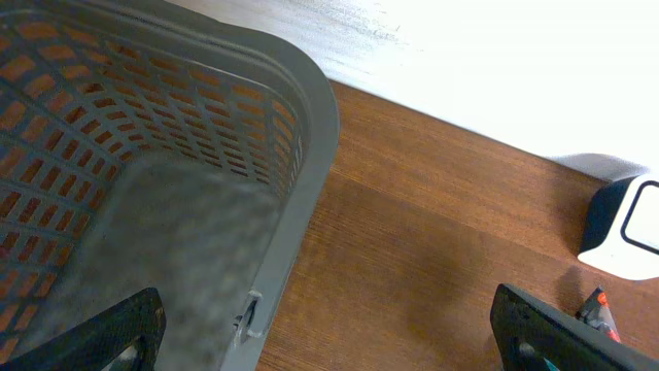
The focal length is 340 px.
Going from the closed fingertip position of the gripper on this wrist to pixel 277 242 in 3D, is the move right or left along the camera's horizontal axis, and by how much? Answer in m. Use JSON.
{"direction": "left", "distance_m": 0.027}

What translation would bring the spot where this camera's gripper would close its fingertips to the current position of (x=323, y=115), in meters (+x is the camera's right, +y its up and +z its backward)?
(-0.003, 0.078, -0.116)

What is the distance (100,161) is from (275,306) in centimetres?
35.6

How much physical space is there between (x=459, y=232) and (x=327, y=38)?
33.5cm

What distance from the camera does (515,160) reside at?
0.519 meters

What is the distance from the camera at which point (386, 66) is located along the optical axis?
1.568 feet

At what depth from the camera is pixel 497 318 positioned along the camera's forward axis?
9.3cm

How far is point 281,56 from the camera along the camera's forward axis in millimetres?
224

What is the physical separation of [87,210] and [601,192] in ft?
2.282

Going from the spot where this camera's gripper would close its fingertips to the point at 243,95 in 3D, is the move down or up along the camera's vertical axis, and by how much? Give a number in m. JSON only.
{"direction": "up", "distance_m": 0.110}

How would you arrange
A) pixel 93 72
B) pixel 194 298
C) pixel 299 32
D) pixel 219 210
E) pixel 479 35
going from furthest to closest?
pixel 299 32 → pixel 219 210 → pixel 194 298 → pixel 479 35 → pixel 93 72

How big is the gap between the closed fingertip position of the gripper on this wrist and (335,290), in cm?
36.6

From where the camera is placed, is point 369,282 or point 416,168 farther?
point 416,168

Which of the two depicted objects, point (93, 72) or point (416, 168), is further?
point (416, 168)

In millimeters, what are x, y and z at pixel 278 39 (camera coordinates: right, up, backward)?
(-35, 100, -228)

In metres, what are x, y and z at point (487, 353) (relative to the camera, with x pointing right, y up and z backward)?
(0.206, -0.220, -0.434)

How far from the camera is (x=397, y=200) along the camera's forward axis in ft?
1.603

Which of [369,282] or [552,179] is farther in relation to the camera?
[552,179]

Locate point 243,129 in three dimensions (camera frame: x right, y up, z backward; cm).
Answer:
(-8.2, 5.4, -31.7)

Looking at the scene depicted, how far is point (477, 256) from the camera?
1.547ft

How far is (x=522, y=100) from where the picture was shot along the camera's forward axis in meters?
0.438

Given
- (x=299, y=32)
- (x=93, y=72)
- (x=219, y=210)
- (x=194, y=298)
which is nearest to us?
(x=93, y=72)

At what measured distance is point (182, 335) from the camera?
1.293 feet

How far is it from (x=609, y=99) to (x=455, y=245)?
9.99 inches

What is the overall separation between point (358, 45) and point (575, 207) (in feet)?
1.326

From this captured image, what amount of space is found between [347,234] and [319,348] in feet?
0.496

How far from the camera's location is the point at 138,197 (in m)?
0.440
